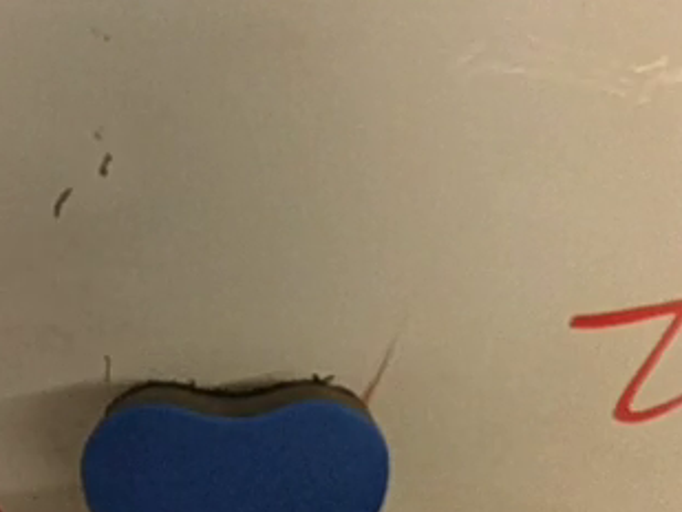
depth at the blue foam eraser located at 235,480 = 8 cm.
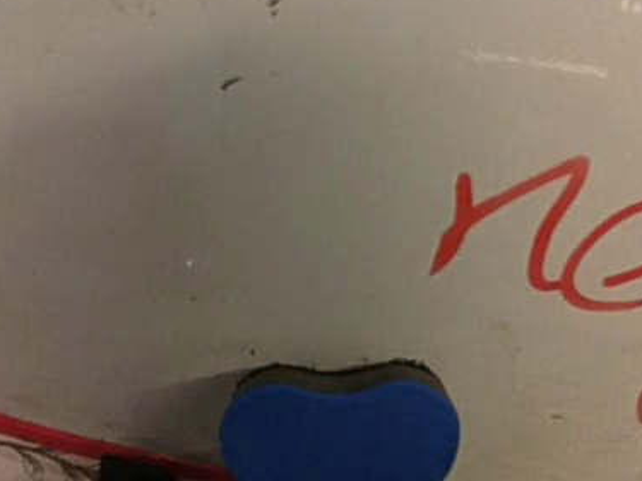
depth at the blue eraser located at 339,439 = 8 cm.
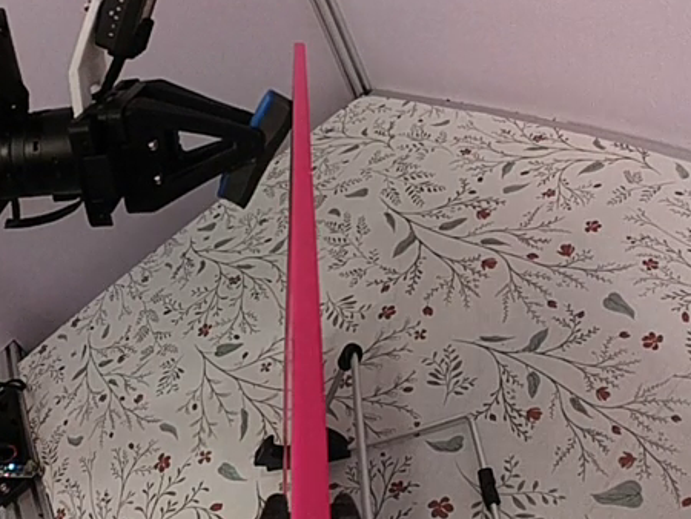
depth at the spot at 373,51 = 83 cm.
